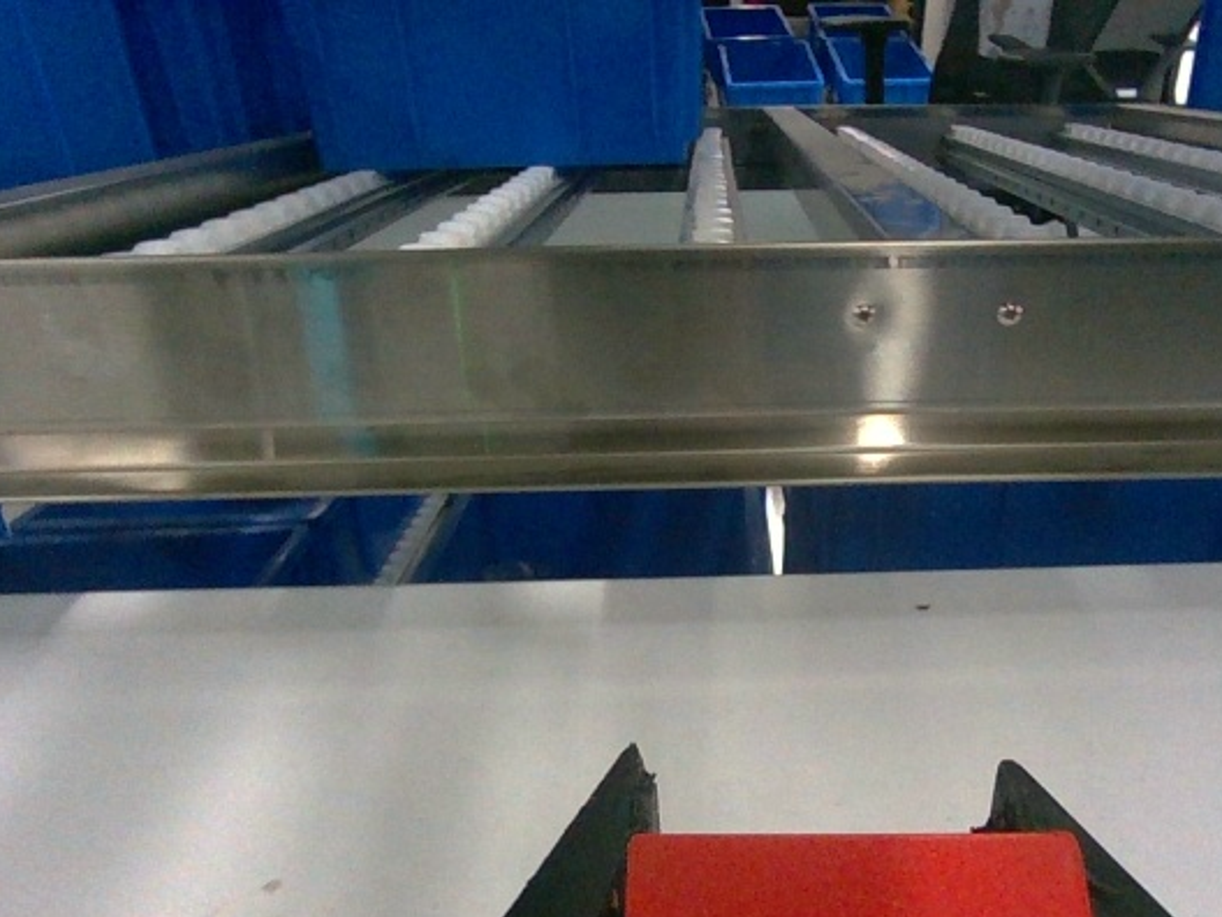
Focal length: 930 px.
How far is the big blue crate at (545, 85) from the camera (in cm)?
77.2
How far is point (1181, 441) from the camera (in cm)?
39.3
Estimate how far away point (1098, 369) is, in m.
0.37
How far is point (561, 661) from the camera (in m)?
0.43
